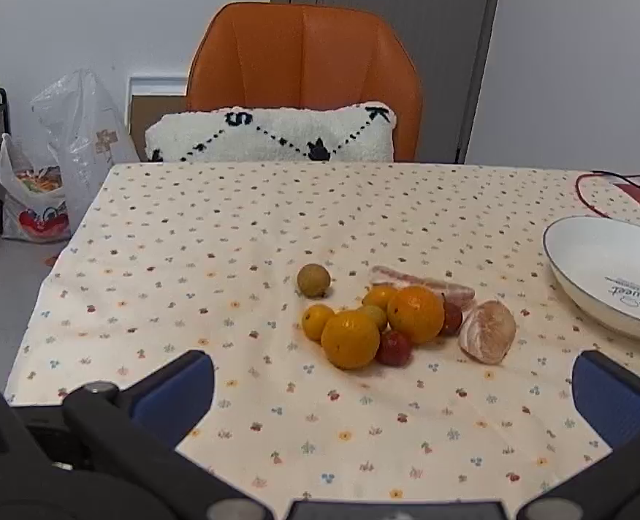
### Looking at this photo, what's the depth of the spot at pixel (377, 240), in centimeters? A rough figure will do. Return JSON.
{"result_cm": 53}

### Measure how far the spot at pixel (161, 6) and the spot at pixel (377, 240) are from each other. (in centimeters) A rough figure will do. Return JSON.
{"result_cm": 163}

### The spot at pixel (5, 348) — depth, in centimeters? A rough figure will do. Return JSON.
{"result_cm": 137}

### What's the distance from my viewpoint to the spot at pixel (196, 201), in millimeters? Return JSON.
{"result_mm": 570}

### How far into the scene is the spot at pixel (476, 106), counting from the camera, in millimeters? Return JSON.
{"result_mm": 2161}

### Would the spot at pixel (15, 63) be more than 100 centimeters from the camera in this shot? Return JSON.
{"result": true}

